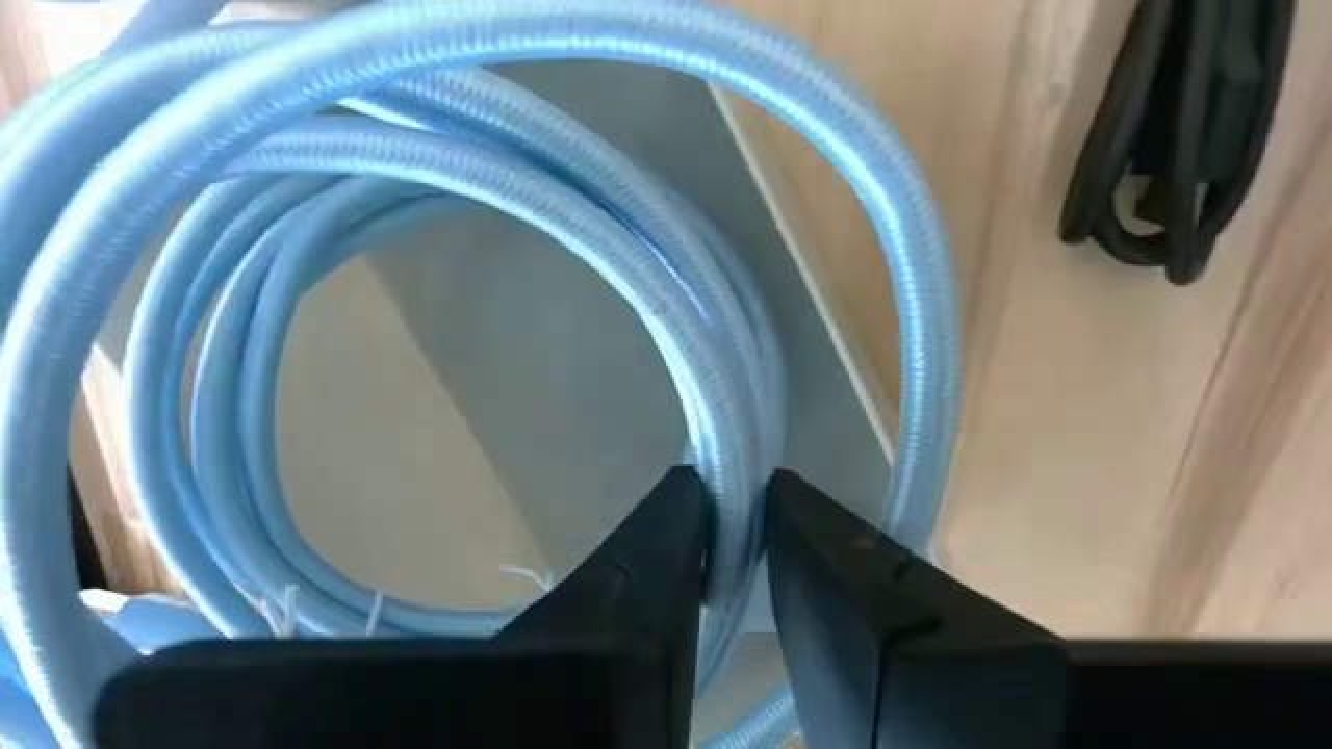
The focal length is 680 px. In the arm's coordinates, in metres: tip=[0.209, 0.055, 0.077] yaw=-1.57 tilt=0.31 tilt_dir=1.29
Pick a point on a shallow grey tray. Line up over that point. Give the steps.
Shallow grey tray: at (479, 354)
Going straight down, the gripper lands at: (733, 500)
Error right in the image ≈ -0.082 m
Error up in the image ≈ 0.007 m
Image right, in the arm's axes = (cos(yaw), sin(yaw)) = (cos(-1.57), sin(-1.57)) = (0.001, -1.000)
Image up, in the arm's axes = (-sin(yaw), cos(yaw)) = (1.000, 0.001)
Move = error right * image right + error up * image up = -0.082 * (0.001, -1.000) + 0.007 * (1.000, 0.001) = (0.007, 0.082) m
Goal = tip + move = (0.209, 0.055) + (0.007, 0.082) = (0.216, 0.137) m
Distance to move = sqrt(0.007^2 + 0.082^2) = 0.082 m
Lined up to begin with (within 0.02 m)? 0.082 >= 0.02, so no
